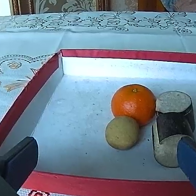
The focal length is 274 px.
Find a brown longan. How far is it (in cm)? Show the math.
Pixel: (122, 132)
Edge pixels: (105, 129), (140, 136)
Size in the image = sqrt((140 - 105)**2 + (136 - 129)**2) = 36 px
Real size ~ 2.9 cm
Depth = focal length * real size / size in the image = 274 * 2.9 / 36 = 22.1 cm
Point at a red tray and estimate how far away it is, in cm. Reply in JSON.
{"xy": [23, 110], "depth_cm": 24.7}
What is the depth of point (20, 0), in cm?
85.0
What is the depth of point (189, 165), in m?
0.116
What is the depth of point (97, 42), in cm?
45.0
